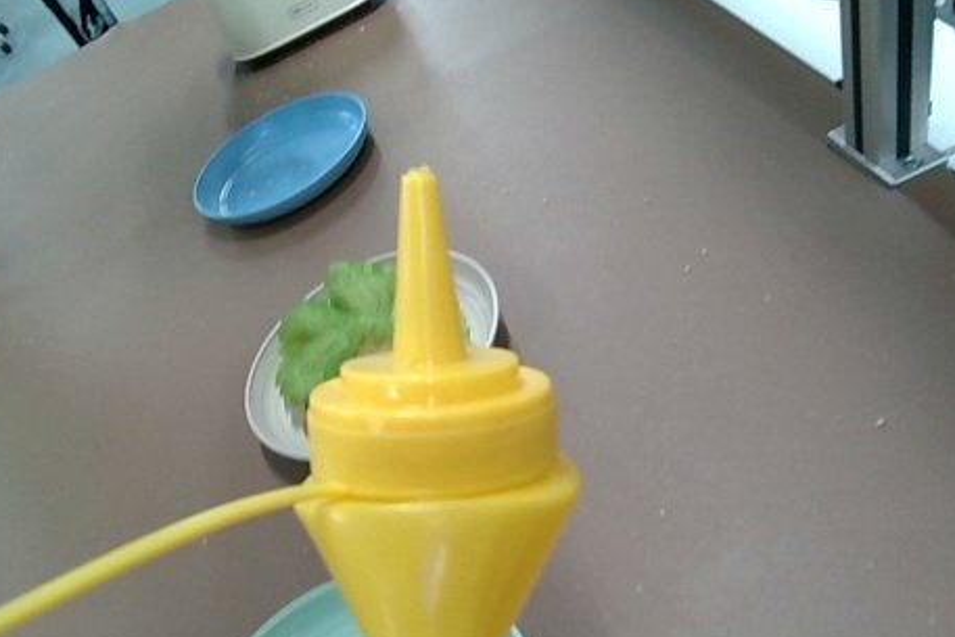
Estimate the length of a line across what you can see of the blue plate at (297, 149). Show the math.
Physical size ≈ 19.5 cm
Opposite edges: (194, 204), (366, 118)
Size in pixels = sqrt((366 - 194)^2 + (204 - 118)^2) = 192 px
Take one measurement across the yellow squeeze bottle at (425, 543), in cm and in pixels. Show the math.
Physical size ≈ 3.7 cm
Opposite edges: (333, 572), (575, 497)
Size in pixels = sqrt((575 - 333)^2 + (572 - 497)^2) = 253 px
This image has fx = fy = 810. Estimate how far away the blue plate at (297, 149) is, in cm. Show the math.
Depth = focal length * physical size / size in pixels = 810 * 19.5 / 192 = 82.3 cm
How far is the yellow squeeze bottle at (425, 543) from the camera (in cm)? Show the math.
Depth = focal length * physical size / size in pixels = 810 * 3.7 / 253 = 11.8 cm
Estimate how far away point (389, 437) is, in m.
0.112
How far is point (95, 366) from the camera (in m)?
0.734
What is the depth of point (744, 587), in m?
0.399
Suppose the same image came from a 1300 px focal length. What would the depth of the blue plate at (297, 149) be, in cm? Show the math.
Depth = focal length * physical size / size in pixels = 1300 * 19.5 / 192 = 132.0 cm
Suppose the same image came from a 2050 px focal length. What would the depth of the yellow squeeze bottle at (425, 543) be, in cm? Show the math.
Depth = focal length * physical size / size in pixels = 2050 * 3.7 / 253 = 30.0 cm
